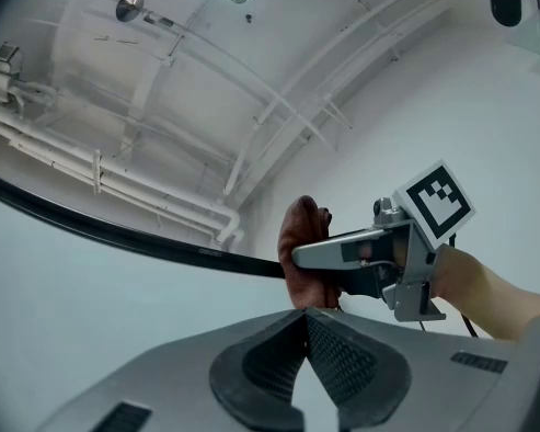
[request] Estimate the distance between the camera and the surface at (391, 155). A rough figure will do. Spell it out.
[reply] Ninety-three centimetres
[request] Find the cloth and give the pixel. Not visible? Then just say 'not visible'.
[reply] (300, 224)
